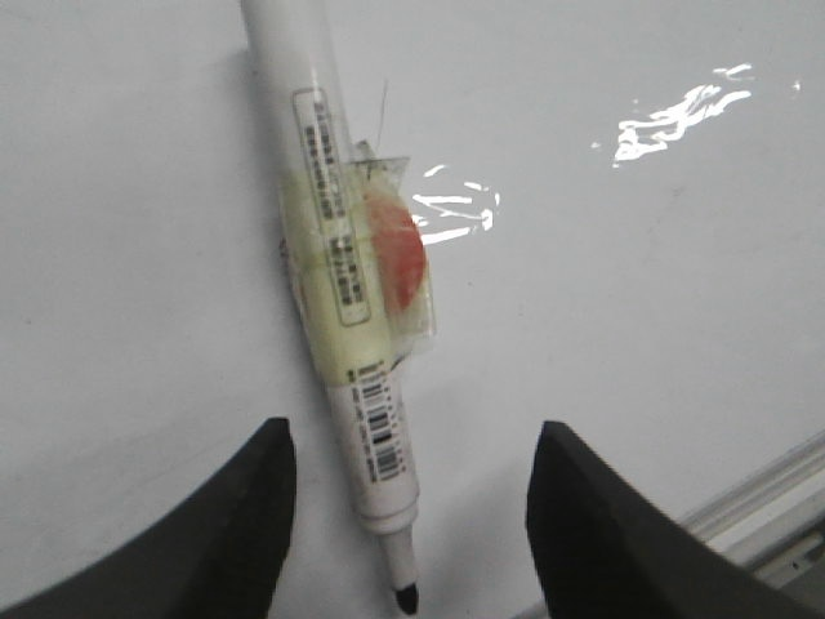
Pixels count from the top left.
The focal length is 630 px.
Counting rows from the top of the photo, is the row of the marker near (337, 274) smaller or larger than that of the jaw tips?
Smaller
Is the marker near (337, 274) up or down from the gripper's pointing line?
Up
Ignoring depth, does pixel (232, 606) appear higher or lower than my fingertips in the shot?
Lower
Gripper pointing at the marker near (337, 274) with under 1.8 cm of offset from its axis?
No
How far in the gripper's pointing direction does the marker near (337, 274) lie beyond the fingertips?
About 1.7 cm
